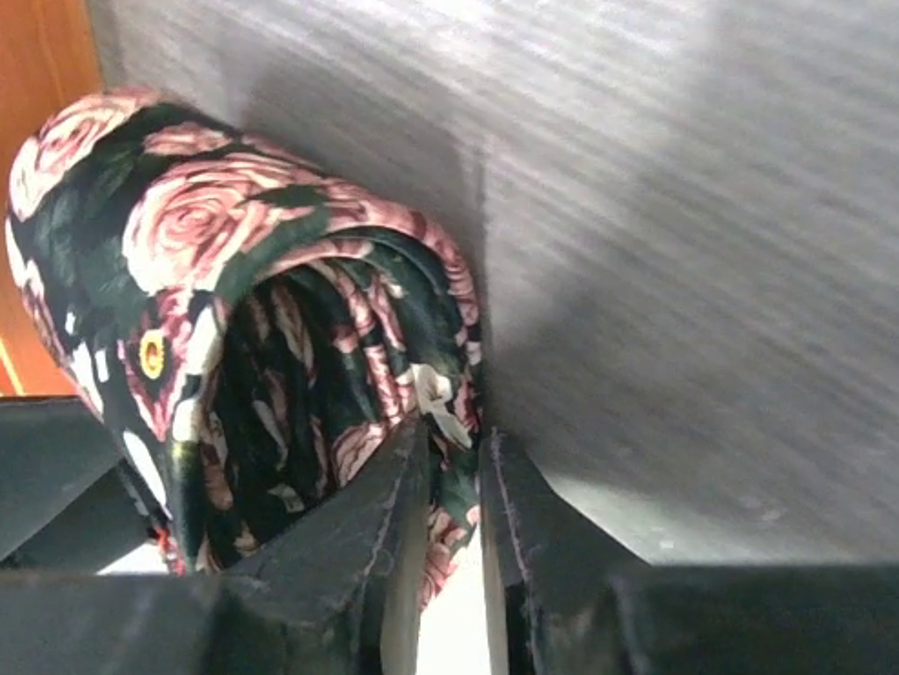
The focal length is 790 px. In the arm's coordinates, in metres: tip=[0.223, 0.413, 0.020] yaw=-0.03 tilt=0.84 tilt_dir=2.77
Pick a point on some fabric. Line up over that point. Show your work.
Fabric: at (151, 233)
Where the gripper would land: (451, 443)
Offset right in the image ≈ -0.020 m
Offset up in the image ≈ 0.049 m
Image right, in the arm's axes = (cos(yaw), sin(yaw)) = (cos(-0.03), sin(-0.03)) = (1.000, -0.030)
Image up, in the arm's axes = (-sin(yaw), cos(yaw)) = (0.030, 1.000)
Move = offset right × image right + offset up × image up = -0.020 × (1.000, -0.030) + 0.049 × (0.030, 1.000) = (-0.019, 0.050) m
Target = tip + move = (0.223, 0.413) + (-0.019, 0.050) = (0.204, 0.463) m
Length of the move = √((-0.019)² + 0.050²) = 0.053 m
Lined up before the move (within 0.02 m)? 0.053 ≥ 0.02, so no
